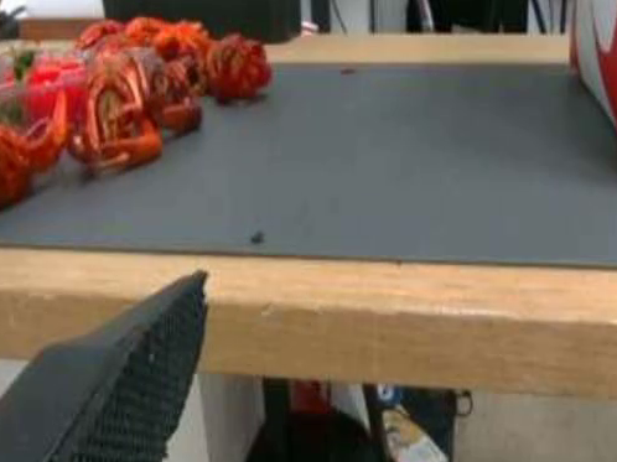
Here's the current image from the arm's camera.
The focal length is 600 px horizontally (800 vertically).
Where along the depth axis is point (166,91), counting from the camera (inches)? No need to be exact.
Roughly 16 in from the viewpoint.
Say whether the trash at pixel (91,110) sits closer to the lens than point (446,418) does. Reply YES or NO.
YES
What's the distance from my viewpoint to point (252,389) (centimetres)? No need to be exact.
Around 131 cm.
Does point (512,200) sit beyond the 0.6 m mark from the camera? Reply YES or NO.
NO
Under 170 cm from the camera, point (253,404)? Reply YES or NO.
YES
